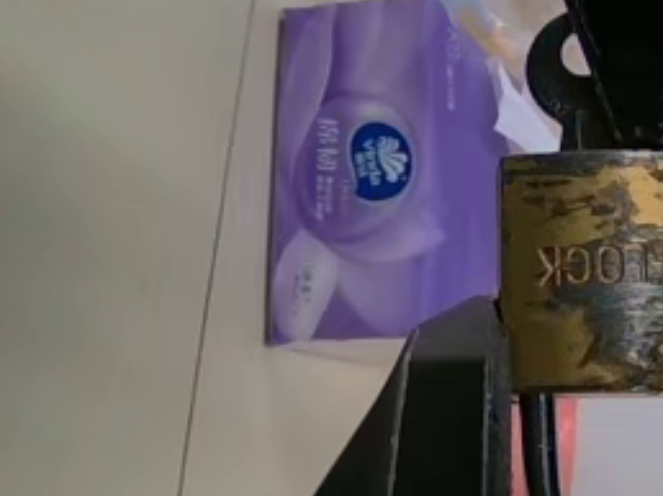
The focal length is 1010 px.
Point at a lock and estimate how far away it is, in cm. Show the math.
Pixel: (623, 242)
Endpoints: (624, 152), (624, 391)
Span in the image = 391 - 152 = 239 px
Actual span: about 2.3 cm
Depth = focal length * actual span / span in the image = 1010 * 2.3 / 239 = 9.7 cm
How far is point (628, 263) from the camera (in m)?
0.098
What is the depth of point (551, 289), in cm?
9.8
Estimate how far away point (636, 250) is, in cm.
9.8
